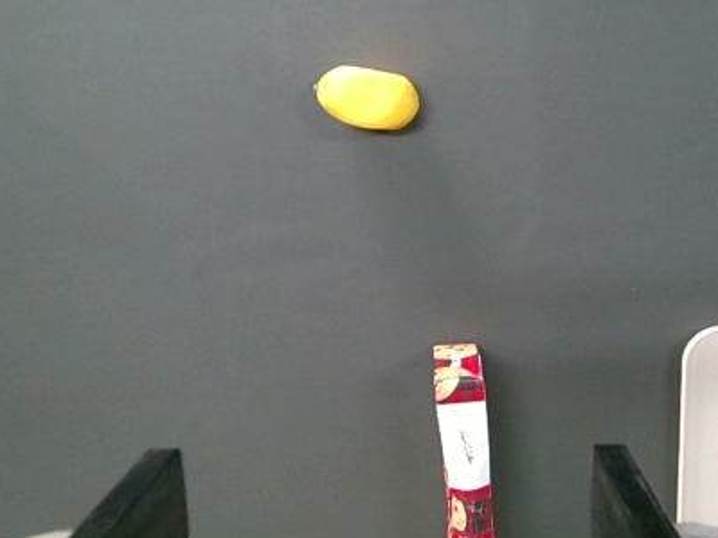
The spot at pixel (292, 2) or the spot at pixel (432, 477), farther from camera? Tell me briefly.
the spot at pixel (432, 477)

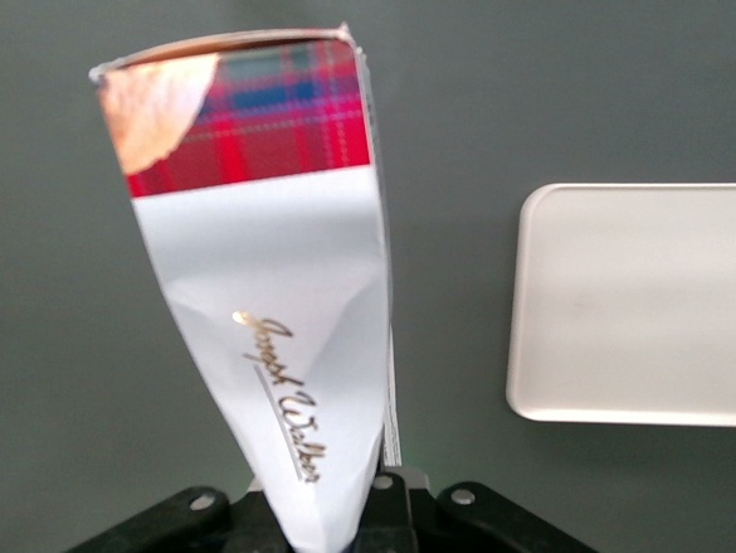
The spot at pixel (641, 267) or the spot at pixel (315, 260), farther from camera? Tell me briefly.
the spot at pixel (641, 267)

